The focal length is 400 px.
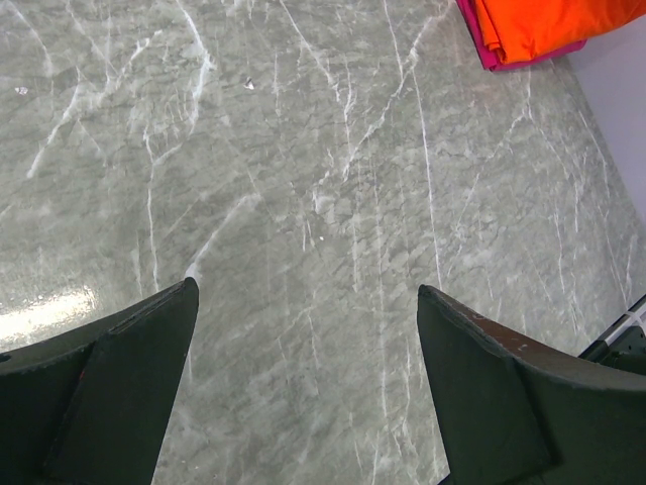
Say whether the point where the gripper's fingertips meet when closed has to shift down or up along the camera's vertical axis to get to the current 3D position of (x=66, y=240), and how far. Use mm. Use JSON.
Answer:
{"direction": "up", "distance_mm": 21}

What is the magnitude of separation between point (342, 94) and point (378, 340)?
0.841 ft

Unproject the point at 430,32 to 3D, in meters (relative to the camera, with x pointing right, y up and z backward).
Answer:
(0.142, 0.277, -0.512)

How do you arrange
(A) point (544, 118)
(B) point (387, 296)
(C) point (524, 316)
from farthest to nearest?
(A) point (544, 118) > (C) point (524, 316) > (B) point (387, 296)

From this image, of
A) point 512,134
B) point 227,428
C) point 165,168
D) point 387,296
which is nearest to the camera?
point 227,428

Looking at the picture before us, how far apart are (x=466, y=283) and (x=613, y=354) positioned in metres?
0.26

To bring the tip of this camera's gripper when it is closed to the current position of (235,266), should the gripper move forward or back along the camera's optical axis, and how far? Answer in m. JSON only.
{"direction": "forward", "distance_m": 0.177}

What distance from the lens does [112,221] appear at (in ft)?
0.96

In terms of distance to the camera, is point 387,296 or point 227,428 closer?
point 227,428

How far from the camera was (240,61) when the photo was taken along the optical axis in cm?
37.3

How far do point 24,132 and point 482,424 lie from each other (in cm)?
33.5

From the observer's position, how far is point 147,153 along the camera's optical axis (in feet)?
1.03

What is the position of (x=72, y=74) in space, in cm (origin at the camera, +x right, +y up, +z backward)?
(-19.3, 13.2, -30.2)

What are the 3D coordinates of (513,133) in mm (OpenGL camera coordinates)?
(266, 154, -545)

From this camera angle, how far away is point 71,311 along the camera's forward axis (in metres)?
0.27

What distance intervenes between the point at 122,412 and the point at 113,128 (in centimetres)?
27.4

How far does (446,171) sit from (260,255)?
25.6 cm

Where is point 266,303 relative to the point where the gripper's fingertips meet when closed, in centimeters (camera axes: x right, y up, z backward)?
(-4.0, -3.1, -18.2)

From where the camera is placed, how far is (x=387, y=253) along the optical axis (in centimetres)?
40.0

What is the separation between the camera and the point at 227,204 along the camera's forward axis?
33.5 centimetres

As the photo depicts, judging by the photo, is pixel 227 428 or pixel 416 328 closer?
pixel 227 428

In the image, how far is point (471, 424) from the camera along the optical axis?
0.310ft

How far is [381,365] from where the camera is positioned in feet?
1.21

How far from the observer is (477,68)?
0.54 m

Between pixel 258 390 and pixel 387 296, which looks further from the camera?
pixel 387 296

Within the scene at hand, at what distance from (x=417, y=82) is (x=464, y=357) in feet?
1.47

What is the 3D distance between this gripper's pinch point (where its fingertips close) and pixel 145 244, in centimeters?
19.7
